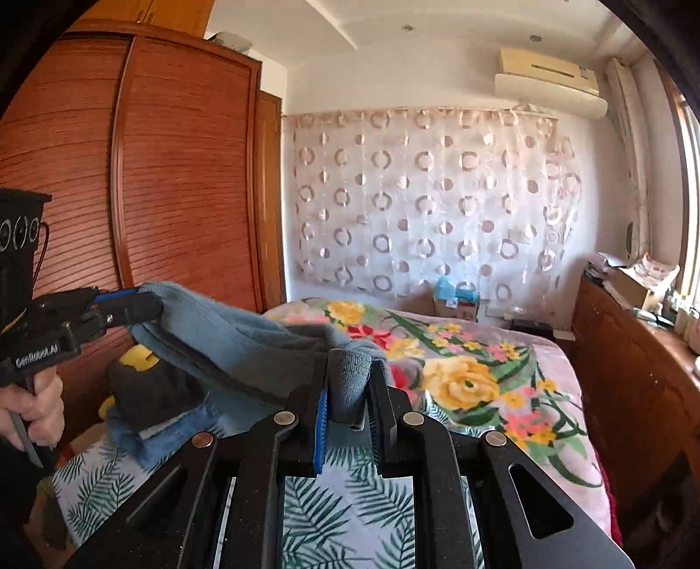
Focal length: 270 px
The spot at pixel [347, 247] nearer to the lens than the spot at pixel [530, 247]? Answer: nope
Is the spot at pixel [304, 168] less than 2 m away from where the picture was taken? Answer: nope
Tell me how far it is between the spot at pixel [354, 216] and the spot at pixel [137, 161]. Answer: 1.85 m
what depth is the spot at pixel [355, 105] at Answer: 2.00 m
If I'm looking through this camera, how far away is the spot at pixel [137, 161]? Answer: 0.72 m
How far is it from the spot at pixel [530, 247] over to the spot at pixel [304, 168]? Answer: 2.05 m
